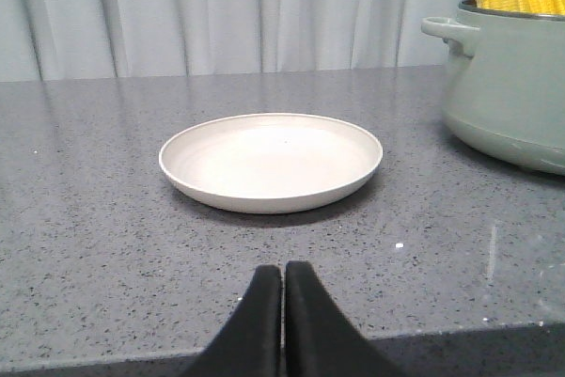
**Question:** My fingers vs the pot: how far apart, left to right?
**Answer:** Right: 19.7 cm.

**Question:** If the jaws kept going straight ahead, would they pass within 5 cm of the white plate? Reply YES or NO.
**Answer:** NO.

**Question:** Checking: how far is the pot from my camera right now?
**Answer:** 37.8 cm.

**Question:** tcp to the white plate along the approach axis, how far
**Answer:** 31.3 cm.

